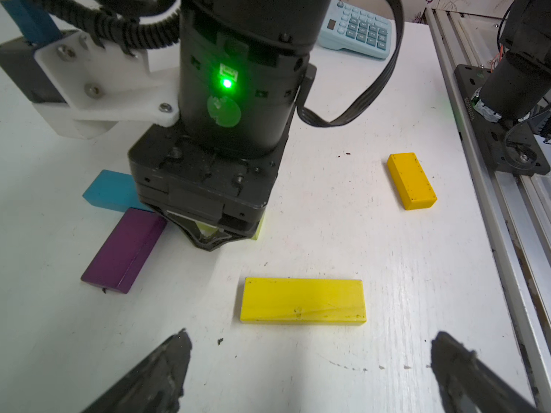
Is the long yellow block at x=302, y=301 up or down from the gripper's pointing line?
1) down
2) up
1

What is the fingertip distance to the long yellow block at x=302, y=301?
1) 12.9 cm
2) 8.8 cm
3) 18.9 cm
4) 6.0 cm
2

